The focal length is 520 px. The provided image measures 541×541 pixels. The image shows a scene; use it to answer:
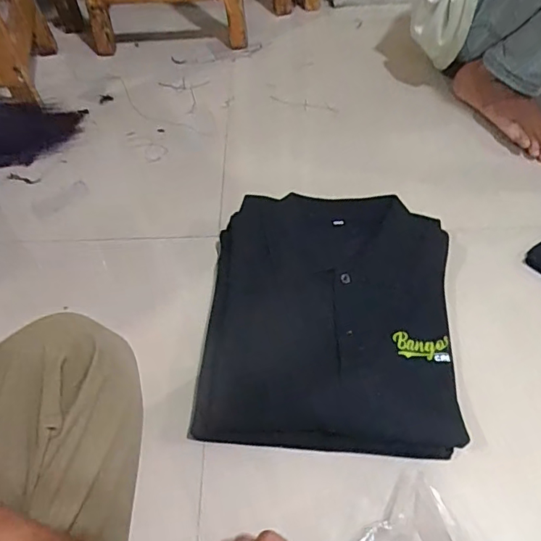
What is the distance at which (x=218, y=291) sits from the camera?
2.364 feet

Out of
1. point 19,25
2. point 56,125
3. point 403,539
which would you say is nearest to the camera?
point 403,539

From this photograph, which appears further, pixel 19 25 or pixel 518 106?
pixel 19 25

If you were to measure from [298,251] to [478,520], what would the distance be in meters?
0.363

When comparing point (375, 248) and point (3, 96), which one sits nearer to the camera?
point (375, 248)

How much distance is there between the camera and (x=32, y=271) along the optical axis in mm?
766

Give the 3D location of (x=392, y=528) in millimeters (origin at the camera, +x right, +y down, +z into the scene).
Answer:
(116, 245, 496)

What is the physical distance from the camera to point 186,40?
1144 millimetres

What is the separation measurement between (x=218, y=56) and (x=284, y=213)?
55.1 centimetres

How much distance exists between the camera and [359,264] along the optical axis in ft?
2.148

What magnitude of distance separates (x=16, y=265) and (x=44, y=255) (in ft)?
0.138

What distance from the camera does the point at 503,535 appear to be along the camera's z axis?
1.739 ft

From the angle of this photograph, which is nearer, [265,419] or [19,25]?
[265,419]

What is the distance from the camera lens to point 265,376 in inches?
23.98

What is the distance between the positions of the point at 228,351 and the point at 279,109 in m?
0.554

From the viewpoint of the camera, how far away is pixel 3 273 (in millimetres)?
766

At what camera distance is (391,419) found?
0.571 metres

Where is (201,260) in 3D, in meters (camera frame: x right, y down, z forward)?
(-0.099, -0.014, 0.755)

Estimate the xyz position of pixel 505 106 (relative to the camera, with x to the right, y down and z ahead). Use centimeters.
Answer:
(40.0, -27.9, 89.1)

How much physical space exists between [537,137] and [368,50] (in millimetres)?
452

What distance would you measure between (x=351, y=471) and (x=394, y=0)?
1.109 meters

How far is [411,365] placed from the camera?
60.1 centimetres

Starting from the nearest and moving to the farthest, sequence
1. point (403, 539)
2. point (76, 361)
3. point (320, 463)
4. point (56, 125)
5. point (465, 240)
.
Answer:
point (76, 361), point (403, 539), point (320, 463), point (465, 240), point (56, 125)
